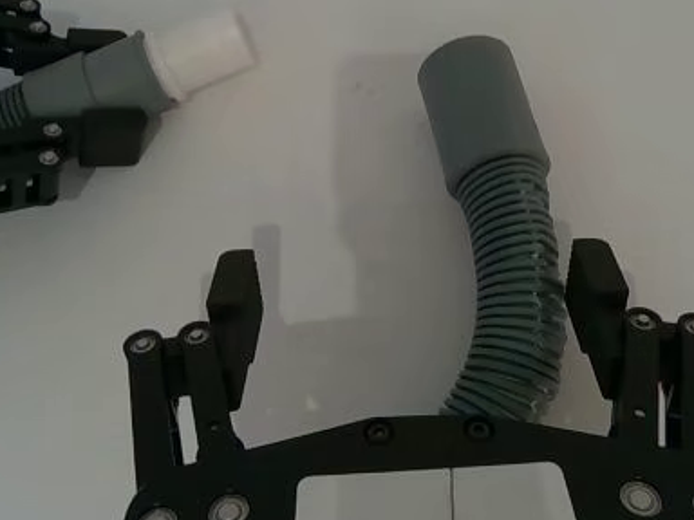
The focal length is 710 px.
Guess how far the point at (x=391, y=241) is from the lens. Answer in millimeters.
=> 179 mm
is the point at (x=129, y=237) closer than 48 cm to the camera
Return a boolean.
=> true
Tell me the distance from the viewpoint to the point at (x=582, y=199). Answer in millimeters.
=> 172 mm
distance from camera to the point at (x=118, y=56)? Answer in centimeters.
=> 18.3 cm
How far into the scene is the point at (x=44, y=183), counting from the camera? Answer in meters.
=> 0.175 m
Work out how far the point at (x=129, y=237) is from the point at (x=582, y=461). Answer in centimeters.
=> 13.1 cm
